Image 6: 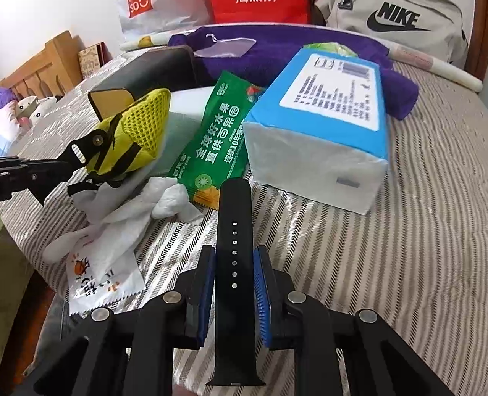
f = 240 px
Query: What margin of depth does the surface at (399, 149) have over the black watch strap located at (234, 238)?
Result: 6.5 centimetres
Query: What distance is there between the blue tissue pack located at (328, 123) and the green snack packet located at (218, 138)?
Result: 9.0 centimetres
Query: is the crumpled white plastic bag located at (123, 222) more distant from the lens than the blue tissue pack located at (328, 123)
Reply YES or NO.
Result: YES
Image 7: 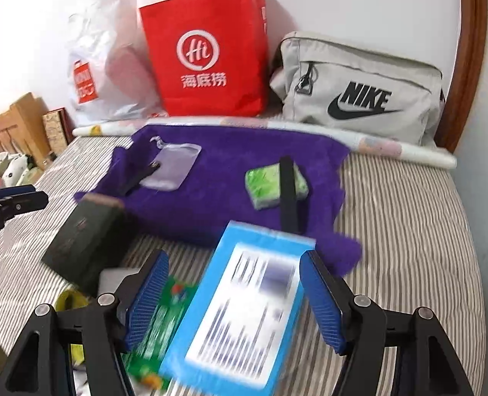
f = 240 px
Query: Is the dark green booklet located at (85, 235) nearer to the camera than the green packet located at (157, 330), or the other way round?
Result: The green packet
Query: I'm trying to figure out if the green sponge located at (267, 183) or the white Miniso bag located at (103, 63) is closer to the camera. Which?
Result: The green sponge
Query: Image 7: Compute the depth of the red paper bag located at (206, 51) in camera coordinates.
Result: 37.5 centimetres
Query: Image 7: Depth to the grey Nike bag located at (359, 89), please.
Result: 33.8 centimetres
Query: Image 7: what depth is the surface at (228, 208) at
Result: 31.1 centimetres
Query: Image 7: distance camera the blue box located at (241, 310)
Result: 17.1 centimetres
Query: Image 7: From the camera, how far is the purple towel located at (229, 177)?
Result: 35.4 centimetres
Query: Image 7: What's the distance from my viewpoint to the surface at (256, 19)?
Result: 32.8 centimetres
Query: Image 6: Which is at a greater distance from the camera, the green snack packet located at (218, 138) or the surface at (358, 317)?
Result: The green snack packet located at (218, 138)
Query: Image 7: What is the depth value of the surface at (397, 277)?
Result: 23.1 centimetres
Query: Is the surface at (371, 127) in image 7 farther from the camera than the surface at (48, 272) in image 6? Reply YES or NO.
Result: YES
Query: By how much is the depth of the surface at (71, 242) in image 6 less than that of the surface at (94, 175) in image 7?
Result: 24.6 centimetres
